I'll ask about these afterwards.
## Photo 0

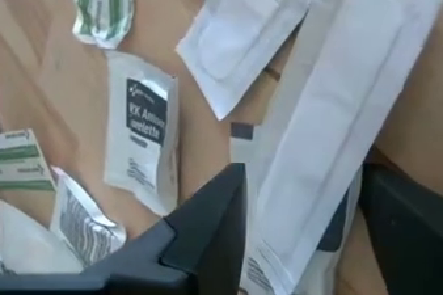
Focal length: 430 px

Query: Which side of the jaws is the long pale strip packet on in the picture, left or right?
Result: Right.
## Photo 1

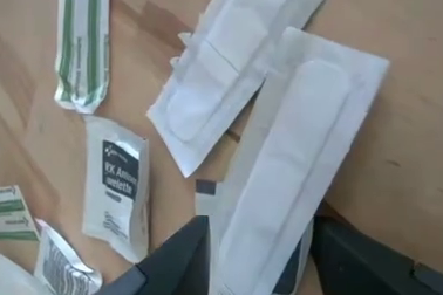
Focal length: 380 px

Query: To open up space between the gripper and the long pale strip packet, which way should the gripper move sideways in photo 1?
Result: Left.
